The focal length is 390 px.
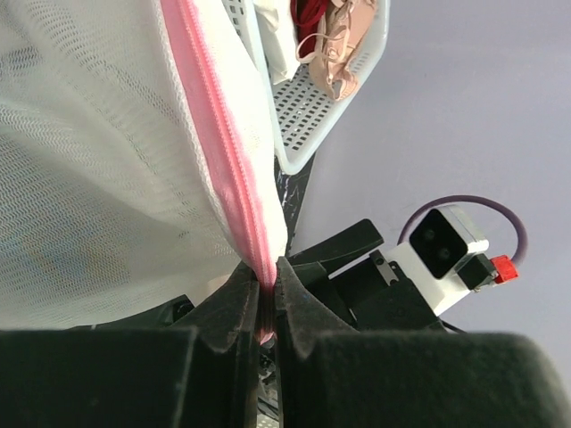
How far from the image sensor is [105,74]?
141mm

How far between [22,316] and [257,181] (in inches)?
4.82

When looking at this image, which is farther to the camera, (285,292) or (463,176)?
(463,176)

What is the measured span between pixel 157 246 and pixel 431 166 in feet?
2.156

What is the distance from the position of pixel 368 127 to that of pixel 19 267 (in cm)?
71.0

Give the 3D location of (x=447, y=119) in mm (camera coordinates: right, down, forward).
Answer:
(295, -173, 712)

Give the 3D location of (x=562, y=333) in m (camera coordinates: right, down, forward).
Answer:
(0.446, 0.194, 0.628)

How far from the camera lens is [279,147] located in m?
0.424

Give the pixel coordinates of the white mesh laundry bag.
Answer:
[53,177]

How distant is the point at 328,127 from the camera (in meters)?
0.517

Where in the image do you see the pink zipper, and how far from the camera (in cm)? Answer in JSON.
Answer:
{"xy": [215, 134], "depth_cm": 10.7}

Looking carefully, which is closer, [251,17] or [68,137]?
[68,137]

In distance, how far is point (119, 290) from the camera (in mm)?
165

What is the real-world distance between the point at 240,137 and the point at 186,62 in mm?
25

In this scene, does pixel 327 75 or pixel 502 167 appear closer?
pixel 327 75

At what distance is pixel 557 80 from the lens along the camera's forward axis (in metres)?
0.642

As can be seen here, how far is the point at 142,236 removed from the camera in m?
0.157

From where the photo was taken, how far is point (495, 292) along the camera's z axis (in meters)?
0.671

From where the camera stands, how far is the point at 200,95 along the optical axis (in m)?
0.106
